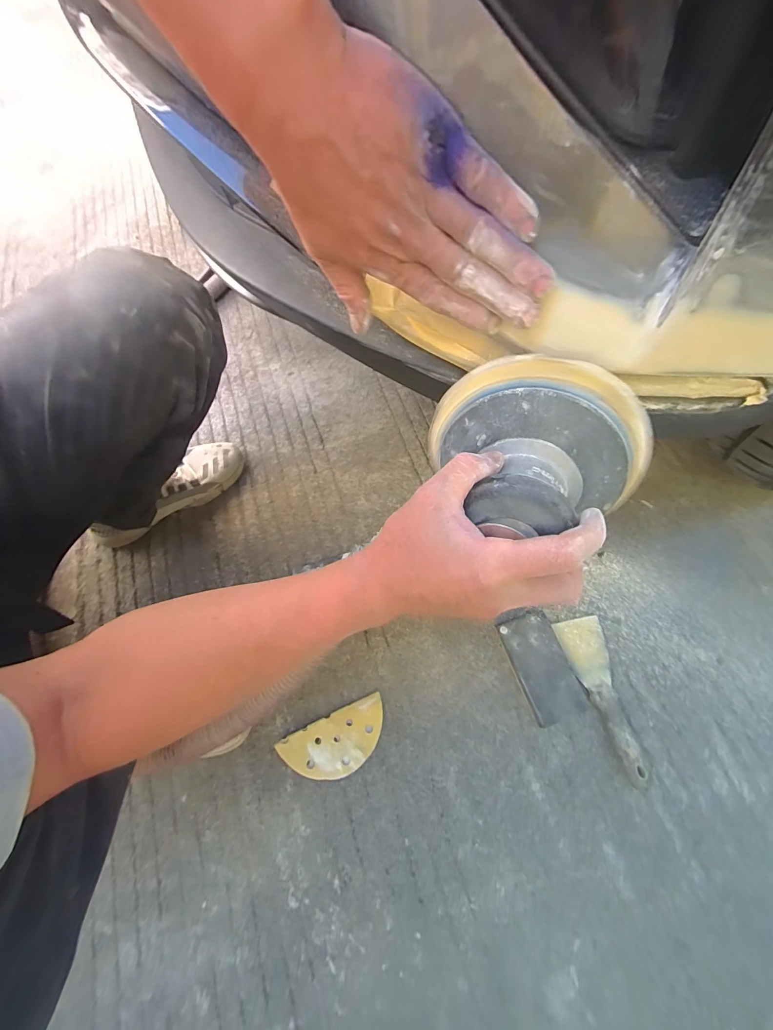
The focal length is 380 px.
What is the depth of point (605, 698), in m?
0.47
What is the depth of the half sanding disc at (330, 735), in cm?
49.0
